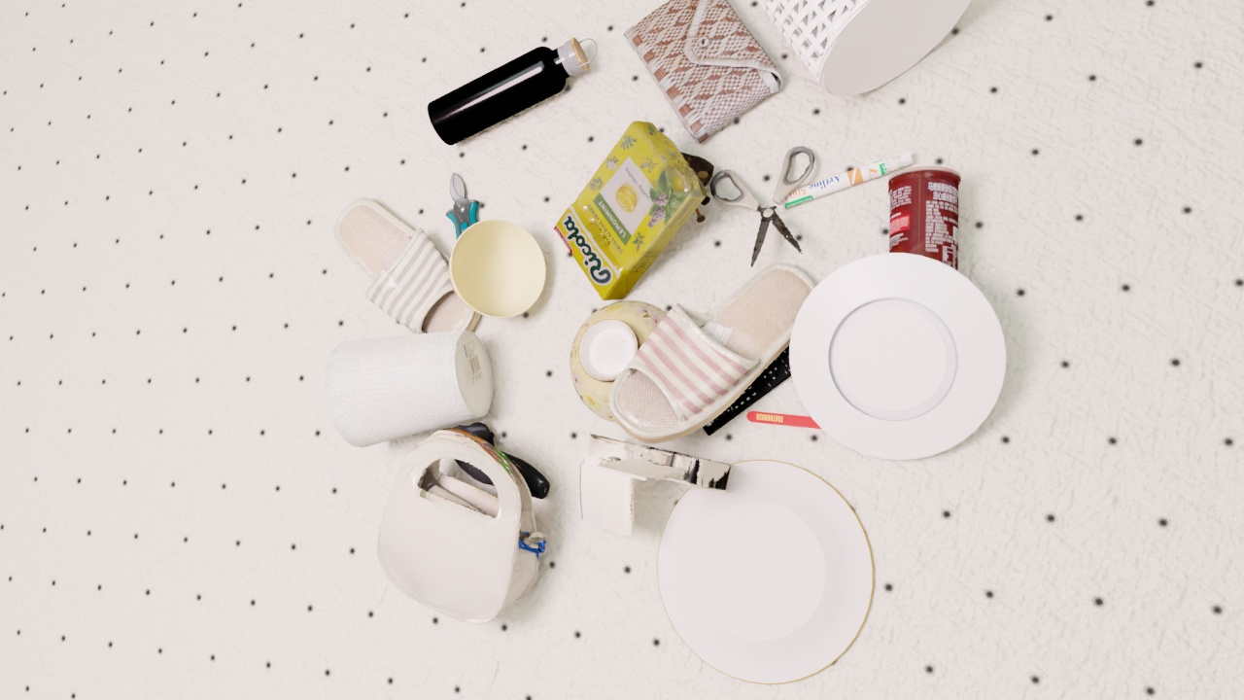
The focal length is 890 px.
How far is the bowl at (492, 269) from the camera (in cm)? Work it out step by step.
Endpoints: (499, 220), (499, 318)
True size ≈ 11.9 cm
Apparent size = 318 - 220 = 98 px
Depth = focal length · true size / apparent size = 890 · 11.9 / 98 = 108.1 cm
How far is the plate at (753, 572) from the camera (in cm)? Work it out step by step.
Endpoints: (766, 460), (766, 684)
True size ≈ 23.4 cm
Apparent size = 684 - 460 = 224 px
Depth = focal length · true size / apparent size = 890 · 23.4 / 224 = 93.0 cm
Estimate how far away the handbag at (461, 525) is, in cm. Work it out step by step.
Endpoints: (461, 431), (461, 621)
True size ≈ 21.7 cm
Apparent size = 621 - 431 = 190 px
Depth = focal length · true size / apparent size = 890 · 21.7 / 190 = 101.6 cm
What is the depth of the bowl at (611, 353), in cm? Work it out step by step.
Endpoints: (644, 301), (592, 411)
True size ≈ 13.8 cm
Apparent size = √((644 - 592)² + (411 - 301)²) = 122 px
Depth = focal length · true size / apparent size = 890 · 13.8 / 122 = 100.7 cm
